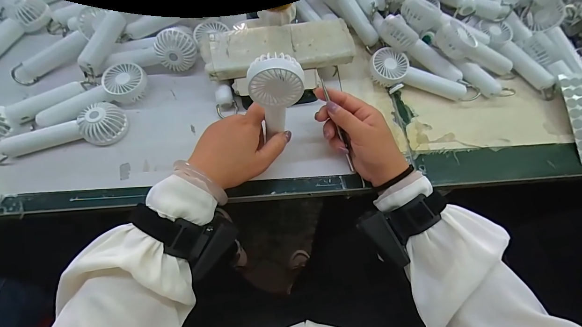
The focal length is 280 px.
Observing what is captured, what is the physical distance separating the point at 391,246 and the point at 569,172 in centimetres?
29.7

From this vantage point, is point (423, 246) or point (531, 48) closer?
point (423, 246)

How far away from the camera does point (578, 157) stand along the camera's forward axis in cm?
40.0

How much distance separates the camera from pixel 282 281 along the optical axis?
2.244 ft

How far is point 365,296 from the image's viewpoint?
405 millimetres

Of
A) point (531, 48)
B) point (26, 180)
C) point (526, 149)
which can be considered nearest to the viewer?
point (26, 180)

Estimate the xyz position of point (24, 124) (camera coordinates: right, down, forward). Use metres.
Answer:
(-0.370, -0.053, 0.385)

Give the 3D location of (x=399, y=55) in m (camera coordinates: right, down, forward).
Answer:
(0.165, -0.165, 0.423)

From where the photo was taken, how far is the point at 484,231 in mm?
295

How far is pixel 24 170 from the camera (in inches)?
14.40

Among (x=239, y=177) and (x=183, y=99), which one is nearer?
(x=239, y=177)

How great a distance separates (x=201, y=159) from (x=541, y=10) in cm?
58.6

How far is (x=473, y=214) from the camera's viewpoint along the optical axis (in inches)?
12.78

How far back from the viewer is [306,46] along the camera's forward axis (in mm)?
401

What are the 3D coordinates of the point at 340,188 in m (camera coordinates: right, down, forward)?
(0.066, 0.034, 0.371)

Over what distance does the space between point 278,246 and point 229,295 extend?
57.8 cm

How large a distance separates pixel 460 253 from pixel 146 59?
18.69 inches

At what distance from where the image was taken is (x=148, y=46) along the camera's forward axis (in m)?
0.403

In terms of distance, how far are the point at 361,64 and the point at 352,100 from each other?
0.445ft

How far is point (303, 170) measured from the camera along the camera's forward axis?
1.245ft

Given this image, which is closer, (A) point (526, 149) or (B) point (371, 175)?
(B) point (371, 175)

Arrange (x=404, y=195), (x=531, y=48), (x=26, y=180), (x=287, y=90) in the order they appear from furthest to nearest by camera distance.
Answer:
(x=531, y=48) > (x=26, y=180) > (x=404, y=195) > (x=287, y=90)

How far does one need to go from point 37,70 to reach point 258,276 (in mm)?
555
